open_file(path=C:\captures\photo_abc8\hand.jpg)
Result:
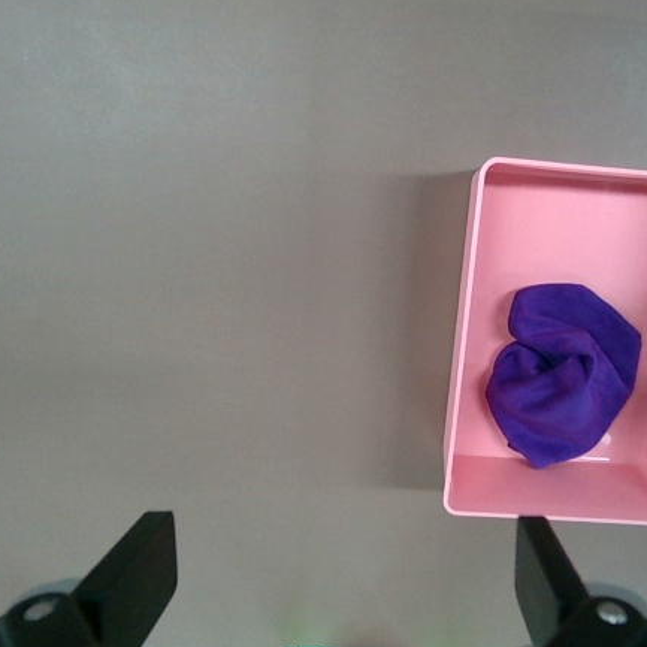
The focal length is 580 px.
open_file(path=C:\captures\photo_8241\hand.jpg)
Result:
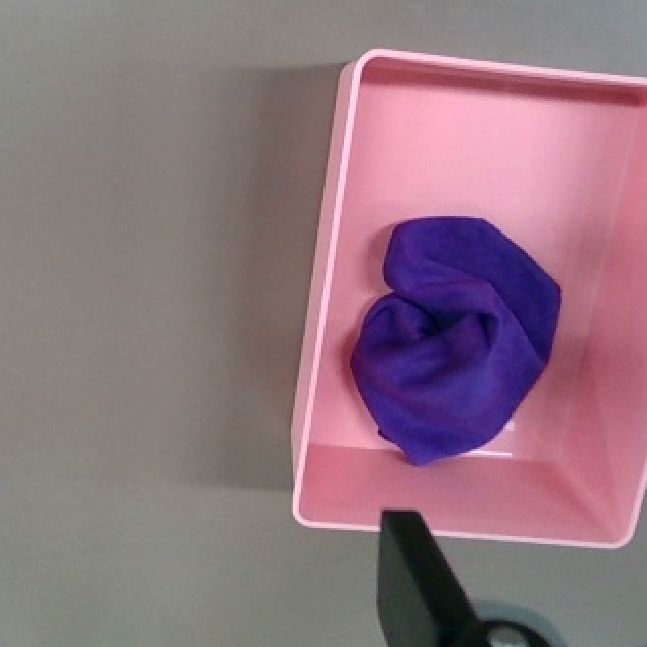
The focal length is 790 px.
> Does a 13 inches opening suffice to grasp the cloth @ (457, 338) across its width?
yes
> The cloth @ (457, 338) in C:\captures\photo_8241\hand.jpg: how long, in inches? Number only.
7.7
